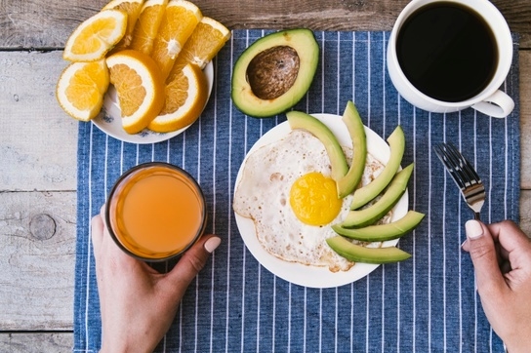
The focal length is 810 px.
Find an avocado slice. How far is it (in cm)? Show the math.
Pixel: (356, 151)
Endpoints: (348, 194), (353, 103)
Size in the image = sqrt((353 - 348)**2 + (194 - 103)**2) = 91 px
True size ~ 8.5 cm
Distance = focal length * true size / size in the image = 810 * 8.5 / 91 = 75.7 cm
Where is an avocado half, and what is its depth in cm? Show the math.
Pixel: (274, 72)
Endpoints: (238, 108), (313, 34)
Size in the image = sqrt((313 - 238)**2 + (108 - 34)**2) = 105 px
True size ~ 9.9 cm
Distance = focal length * true size / size in the image = 810 * 9.9 / 105 = 76.4 cm
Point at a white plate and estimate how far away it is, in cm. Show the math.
Pixel: (309, 270)
Endpoints: (294, 282), (341, 116)
Size in the image = sqrt((341 - 294)**2 + (282 - 116)**2) = 173 px
True size ~ 16.1 cm
Distance = focal length * true size / size in the image = 810 * 16.1 / 173 = 75.4 cm
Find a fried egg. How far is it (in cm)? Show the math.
Pixel: (296, 200)
Endpoints: (278, 141), (315, 264)
Size in the image = sqrt((315 - 278)**2 + (264 - 141)**2) = 128 px
True size ~ 12.0 cm
Distance = focal length * true size / size in the image = 810 * 12.0 / 128 = 75.9 cm
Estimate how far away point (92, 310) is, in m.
0.78
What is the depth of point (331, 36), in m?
0.79
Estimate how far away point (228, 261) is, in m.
0.78
